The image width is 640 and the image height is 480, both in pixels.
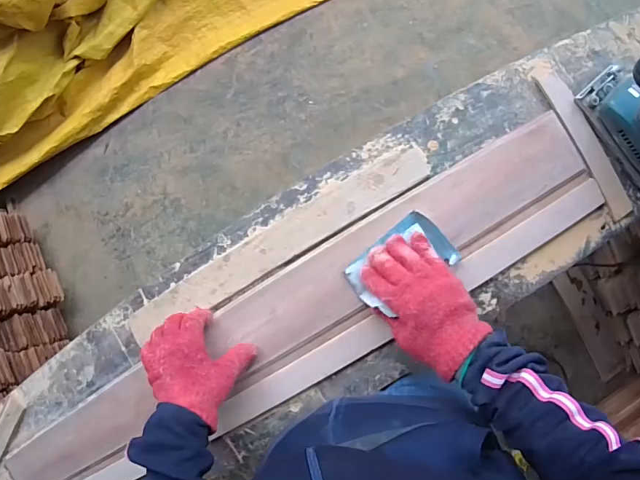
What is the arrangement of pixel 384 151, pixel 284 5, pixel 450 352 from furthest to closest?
1. pixel 284 5
2. pixel 384 151
3. pixel 450 352

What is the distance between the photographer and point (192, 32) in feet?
4.308

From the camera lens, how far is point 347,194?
52.8cm

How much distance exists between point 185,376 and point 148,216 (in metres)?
0.964

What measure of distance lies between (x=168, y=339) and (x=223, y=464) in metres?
0.200

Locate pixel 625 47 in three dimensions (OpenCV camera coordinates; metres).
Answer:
(0.439, -0.300, 0.505)

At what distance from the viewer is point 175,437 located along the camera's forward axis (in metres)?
0.396

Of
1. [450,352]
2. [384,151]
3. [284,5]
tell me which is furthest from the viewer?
[284,5]

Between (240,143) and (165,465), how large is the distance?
3.404 feet

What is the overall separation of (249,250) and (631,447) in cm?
46.1

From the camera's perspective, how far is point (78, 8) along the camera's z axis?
1.137 m

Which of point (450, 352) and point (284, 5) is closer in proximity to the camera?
point (450, 352)

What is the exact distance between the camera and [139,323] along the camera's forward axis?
1.807 feet

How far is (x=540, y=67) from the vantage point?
0.516 metres

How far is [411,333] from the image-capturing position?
0.452m

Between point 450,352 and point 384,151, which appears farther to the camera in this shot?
point 384,151

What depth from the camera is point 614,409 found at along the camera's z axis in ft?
3.498

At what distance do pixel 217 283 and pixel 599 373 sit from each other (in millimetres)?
1246

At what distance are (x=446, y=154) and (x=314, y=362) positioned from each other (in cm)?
29.8

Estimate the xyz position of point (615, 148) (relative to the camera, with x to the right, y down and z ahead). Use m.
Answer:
(0.387, -0.132, 0.493)

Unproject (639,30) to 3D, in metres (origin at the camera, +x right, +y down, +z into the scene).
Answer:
(0.479, -0.341, 0.505)

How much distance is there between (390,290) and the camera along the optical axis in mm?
476
